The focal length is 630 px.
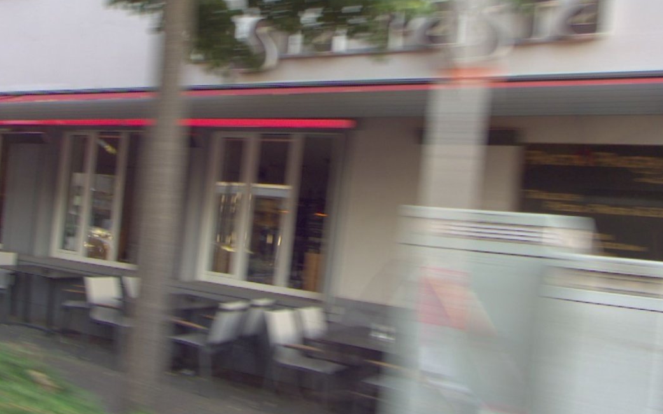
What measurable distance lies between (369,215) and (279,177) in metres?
8.27

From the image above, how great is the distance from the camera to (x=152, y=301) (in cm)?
324

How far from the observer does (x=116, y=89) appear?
8005 mm

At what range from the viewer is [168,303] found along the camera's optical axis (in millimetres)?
3309

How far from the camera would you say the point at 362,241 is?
6503 millimetres

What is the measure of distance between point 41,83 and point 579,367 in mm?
8508

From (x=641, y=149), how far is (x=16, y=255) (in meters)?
7.52

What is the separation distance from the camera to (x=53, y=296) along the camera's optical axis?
7535 mm

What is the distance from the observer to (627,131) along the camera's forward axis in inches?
225

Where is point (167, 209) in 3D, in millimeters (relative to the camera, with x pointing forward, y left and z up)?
(3294, 883, -10)

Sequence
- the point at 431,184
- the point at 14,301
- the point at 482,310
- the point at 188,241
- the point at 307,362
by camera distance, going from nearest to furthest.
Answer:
1. the point at 482,310
2. the point at 307,362
3. the point at 431,184
4. the point at 188,241
5. the point at 14,301

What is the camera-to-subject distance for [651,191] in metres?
5.59

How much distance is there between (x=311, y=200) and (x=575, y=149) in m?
8.93

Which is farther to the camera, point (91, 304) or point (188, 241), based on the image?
point (188, 241)

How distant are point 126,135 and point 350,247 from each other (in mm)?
3545

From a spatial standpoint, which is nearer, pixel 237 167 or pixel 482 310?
pixel 482 310

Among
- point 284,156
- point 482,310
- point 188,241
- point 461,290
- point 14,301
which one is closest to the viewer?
point 461,290

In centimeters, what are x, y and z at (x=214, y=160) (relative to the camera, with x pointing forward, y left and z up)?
(752, 143, 54)

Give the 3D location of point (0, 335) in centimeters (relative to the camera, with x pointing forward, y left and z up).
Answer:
(706, 400, -148)

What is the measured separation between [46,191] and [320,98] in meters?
5.36

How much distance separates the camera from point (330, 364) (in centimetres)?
575

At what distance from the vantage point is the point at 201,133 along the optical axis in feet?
24.2
